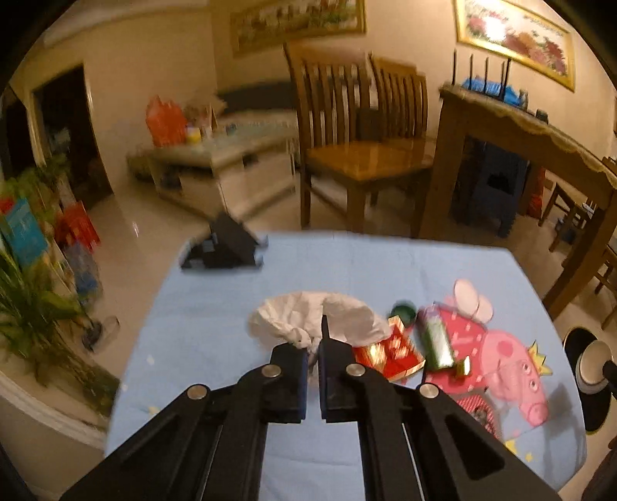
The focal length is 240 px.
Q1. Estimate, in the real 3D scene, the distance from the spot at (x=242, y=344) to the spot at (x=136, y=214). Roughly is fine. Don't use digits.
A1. one hundred ninety-five centimetres

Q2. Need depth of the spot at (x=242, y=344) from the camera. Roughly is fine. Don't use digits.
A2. twenty-six centimetres

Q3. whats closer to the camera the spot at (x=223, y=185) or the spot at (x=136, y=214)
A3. the spot at (x=223, y=185)

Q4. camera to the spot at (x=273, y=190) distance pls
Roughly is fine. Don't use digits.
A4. one hundred forty-one centimetres

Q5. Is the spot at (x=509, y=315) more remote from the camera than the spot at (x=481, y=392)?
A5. yes

